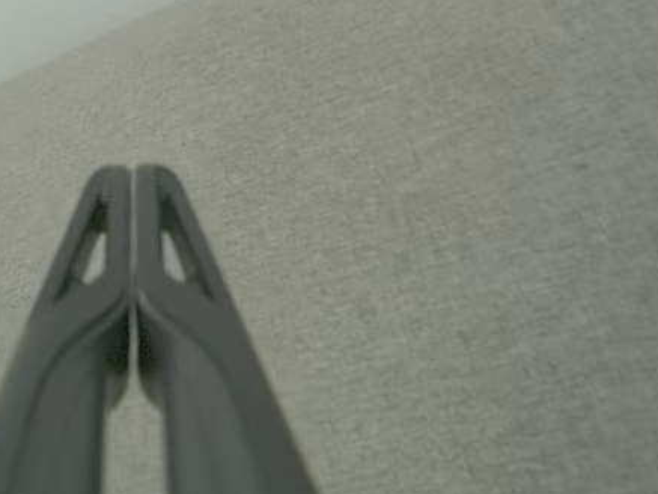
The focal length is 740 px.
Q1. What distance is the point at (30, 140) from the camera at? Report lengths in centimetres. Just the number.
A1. 40.2

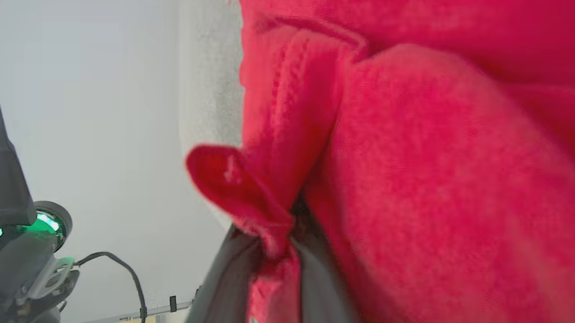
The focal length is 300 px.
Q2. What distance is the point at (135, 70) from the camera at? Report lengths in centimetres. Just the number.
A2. 56.8

